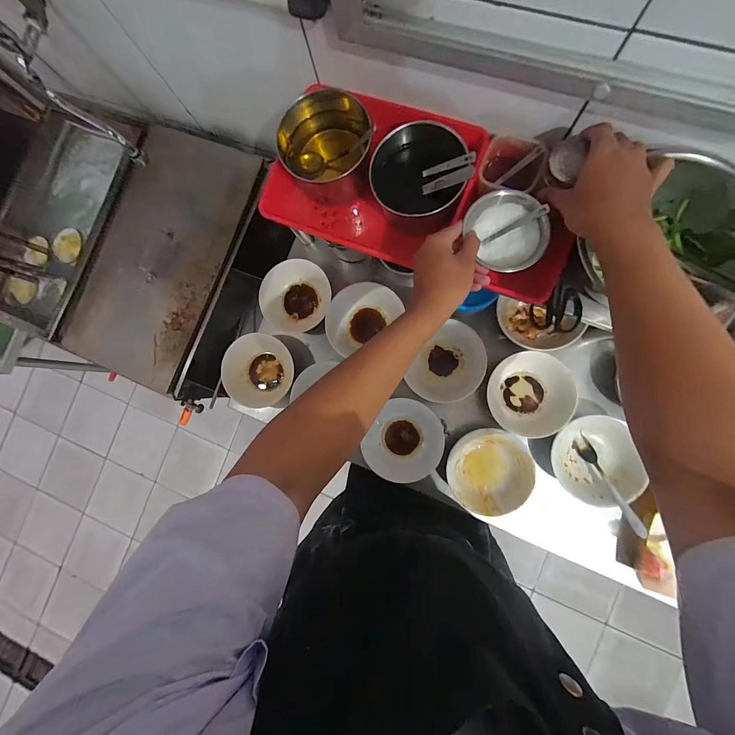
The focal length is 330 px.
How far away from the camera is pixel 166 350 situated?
2.443 ft

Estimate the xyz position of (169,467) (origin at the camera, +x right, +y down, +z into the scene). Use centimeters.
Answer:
(-101.0, 50.8, 165.8)

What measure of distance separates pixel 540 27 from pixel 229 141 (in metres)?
0.722

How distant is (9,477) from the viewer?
5.916ft

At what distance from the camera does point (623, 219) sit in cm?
33.3

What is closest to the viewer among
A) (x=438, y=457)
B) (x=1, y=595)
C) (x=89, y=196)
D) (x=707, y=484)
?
(x=707, y=484)

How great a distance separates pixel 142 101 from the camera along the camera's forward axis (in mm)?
785

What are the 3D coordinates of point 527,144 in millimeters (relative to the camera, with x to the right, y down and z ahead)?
(230, -321, 469)

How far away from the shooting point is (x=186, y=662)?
0.599 ft

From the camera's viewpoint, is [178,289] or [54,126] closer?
[178,289]

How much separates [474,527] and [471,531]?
29 mm

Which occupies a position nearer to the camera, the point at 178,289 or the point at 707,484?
the point at 707,484

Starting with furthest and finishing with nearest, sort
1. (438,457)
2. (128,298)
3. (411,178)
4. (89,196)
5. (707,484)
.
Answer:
(89,196)
(128,298)
(438,457)
(411,178)
(707,484)

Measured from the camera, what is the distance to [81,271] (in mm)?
798

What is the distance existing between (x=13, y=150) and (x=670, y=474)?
1.888 m

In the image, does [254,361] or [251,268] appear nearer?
[254,361]

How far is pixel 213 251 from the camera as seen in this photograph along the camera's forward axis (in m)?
0.760

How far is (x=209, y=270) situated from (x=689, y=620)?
2.926ft

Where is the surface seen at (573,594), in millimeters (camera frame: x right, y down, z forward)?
(911, 1005, 1442)

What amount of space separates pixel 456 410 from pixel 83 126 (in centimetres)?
121.4

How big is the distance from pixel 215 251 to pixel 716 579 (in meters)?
0.902

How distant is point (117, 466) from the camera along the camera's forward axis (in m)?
1.663

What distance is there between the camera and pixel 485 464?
2.095 feet
